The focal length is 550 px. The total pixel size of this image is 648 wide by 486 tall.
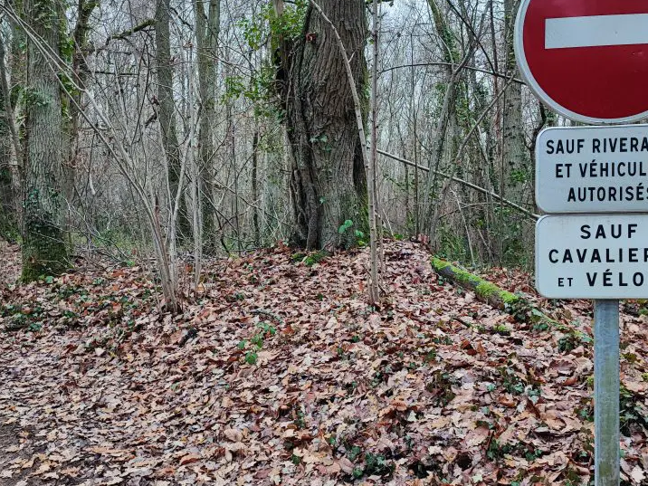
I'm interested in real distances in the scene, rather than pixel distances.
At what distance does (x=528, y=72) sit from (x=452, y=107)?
32.6ft

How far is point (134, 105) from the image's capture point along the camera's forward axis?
8072 millimetres

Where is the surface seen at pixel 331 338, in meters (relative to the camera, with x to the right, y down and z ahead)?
(0.08, 0.97, 5.58)

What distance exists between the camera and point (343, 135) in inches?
323

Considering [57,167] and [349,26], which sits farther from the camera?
[57,167]

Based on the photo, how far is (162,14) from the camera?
8.61 meters

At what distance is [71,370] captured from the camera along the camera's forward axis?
264 inches

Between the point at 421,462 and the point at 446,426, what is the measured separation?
32 cm

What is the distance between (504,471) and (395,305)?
2.86 metres

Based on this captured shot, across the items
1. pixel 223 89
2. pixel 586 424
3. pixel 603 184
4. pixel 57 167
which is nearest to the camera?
pixel 603 184

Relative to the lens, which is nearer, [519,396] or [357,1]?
[519,396]

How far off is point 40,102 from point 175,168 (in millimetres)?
2822

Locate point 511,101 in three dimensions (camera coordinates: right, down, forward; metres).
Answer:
(3.68, -2.76, 10.70)

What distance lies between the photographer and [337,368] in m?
4.92

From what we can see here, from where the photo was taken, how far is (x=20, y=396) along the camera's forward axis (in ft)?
19.9

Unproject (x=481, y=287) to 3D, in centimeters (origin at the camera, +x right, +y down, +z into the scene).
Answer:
(179, 50, 619)

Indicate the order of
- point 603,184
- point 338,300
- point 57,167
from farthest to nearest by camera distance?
point 57,167
point 338,300
point 603,184

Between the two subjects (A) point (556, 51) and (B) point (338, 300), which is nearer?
(A) point (556, 51)

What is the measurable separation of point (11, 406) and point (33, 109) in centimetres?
665

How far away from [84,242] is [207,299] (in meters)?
5.46

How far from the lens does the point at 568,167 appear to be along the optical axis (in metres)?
2.27

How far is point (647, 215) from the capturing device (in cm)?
221

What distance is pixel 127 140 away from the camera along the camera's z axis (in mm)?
7205
